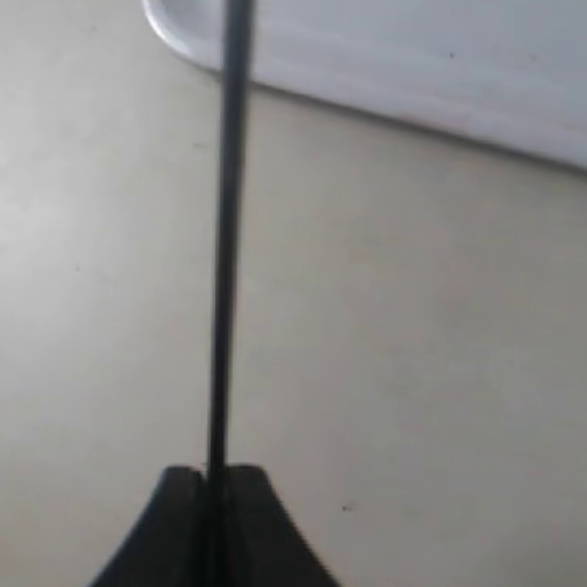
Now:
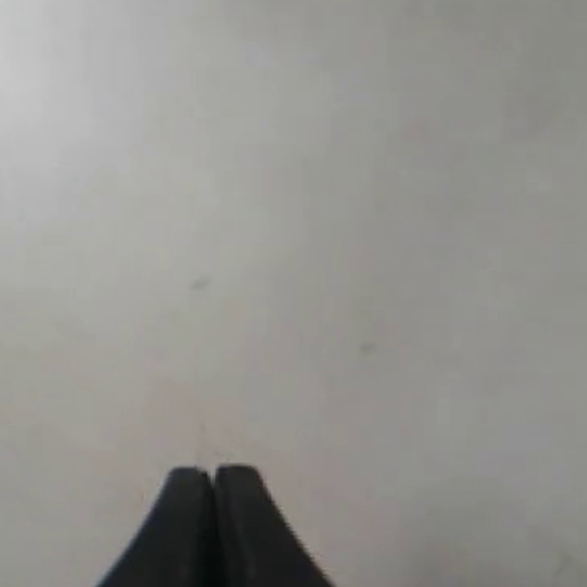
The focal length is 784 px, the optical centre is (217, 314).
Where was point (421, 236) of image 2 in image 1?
[392, 382]
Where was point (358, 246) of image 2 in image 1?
[340, 393]
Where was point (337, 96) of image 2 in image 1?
[309, 271]
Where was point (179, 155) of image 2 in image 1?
[185, 327]
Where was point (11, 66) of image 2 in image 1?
[42, 263]
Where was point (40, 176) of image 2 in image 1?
[71, 352]
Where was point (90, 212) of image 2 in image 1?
[114, 380]
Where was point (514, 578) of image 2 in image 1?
out of view
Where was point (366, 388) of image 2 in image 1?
[360, 517]
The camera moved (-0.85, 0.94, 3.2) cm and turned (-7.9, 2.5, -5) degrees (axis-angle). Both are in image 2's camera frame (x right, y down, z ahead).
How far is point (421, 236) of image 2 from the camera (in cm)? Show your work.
Same point in image 1: (392, 382)
Lens distortion: small
Without the rotation = (392, 382) rotated by (7.9, -2.5, 5) degrees = (354, 287)
Disparity in x = 354 - 421 = -67 px
Pixels from centre = 354 - 217 = 137 px
Depth = (focal length × move right - pixels from centre × move ahead) / disparity = (784 × (-0.85) - 137 × 3.2) / (-67) = (-666.4 - 438.4) / (-67) = -1104.8 / (-67) = 16.5 cm
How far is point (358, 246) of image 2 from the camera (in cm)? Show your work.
Same point in image 1: (340, 393)
Lens distortion: small
Without the rotation = (340, 393) rotated by (7.9, -2.5, 5) degrees = (302, 293)
Disparity in x = 302 - 358 = -56 px
Pixels from centre = 302 - 217 = 85 px
Depth = (focal length × move right - pixels from centre × move ahead) / disparity = (784 × (-0.85) - 85 × 3.2) / (-56) = (-666.4 - 272) / (-56) = -938.4 / (-56) = 16.8 cm
